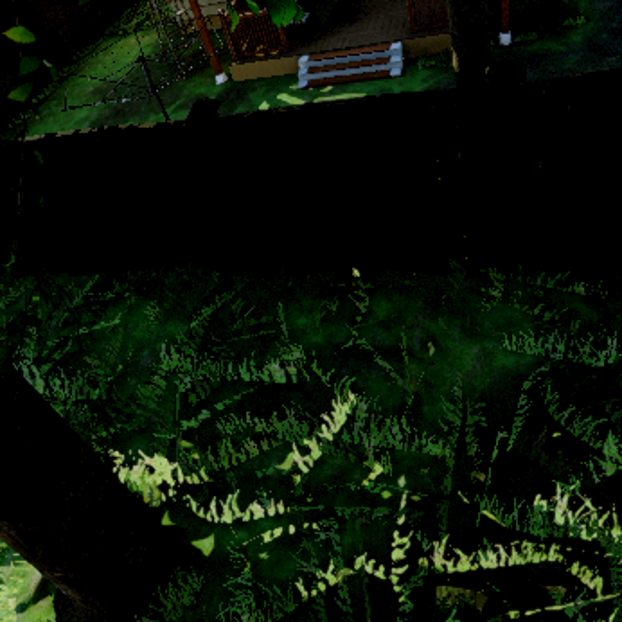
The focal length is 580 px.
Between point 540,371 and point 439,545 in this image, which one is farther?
point 540,371

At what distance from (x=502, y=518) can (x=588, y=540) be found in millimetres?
650

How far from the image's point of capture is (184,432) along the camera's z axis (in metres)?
6.47

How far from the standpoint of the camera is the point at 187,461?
6213 mm

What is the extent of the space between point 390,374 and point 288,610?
2410 mm

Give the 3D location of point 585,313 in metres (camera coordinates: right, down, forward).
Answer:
(2.85, 0.00, 6.20)

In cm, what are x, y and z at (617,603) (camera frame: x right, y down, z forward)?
(223, 212, 453)

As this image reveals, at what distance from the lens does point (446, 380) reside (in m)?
6.09

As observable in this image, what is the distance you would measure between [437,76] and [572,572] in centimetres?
811

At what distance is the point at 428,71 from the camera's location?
10.2 metres

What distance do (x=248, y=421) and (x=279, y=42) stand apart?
8754 millimetres

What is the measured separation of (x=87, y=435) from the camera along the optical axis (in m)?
6.74

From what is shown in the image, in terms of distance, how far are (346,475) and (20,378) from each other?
3.13 meters

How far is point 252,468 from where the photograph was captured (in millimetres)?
5982

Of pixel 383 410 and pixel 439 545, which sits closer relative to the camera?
pixel 439 545

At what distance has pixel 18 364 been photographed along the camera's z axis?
7743mm

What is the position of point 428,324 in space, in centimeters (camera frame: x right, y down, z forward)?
(131, 12, 658)

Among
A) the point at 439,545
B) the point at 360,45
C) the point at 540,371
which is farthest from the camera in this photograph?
the point at 360,45

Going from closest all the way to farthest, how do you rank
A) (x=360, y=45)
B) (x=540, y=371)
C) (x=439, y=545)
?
(x=439, y=545) → (x=540, y=371) → (x=360, y=45)

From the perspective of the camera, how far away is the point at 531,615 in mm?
4637

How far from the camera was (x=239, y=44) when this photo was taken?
11.3 meters

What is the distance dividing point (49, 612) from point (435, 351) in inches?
178

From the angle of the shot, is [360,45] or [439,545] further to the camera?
[360,45]
